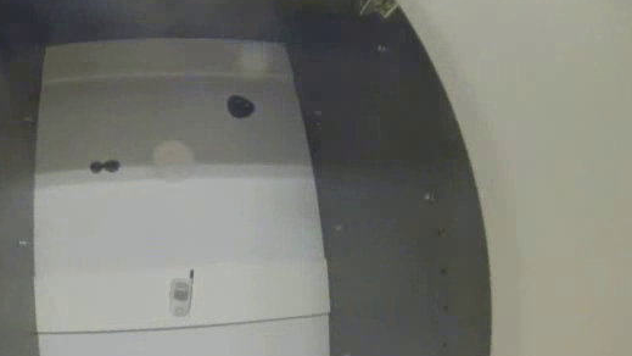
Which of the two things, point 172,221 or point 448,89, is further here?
point 172,221

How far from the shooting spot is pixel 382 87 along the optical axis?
37.7 centimetres

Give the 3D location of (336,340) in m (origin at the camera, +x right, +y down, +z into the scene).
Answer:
(0.037, 0.219, 0.443)

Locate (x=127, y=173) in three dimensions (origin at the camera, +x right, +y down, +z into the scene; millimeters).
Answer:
(-227, -11, 435)

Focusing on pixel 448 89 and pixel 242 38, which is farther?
pixel 242 38

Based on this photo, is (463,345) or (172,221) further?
(172,221)

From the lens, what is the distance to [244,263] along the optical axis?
44.9cm

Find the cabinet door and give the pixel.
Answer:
(603, 212)

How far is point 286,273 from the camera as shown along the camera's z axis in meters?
0.467

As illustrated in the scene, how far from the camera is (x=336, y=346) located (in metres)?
0.439

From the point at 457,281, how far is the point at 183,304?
0.977ft

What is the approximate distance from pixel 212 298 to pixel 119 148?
0.243 m

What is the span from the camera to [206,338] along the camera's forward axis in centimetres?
39.5

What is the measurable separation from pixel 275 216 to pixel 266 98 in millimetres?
204

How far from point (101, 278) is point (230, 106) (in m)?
0.318

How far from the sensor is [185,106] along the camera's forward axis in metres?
0.509

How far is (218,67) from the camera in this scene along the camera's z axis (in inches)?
22.03

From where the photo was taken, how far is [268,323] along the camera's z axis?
0.433 meters
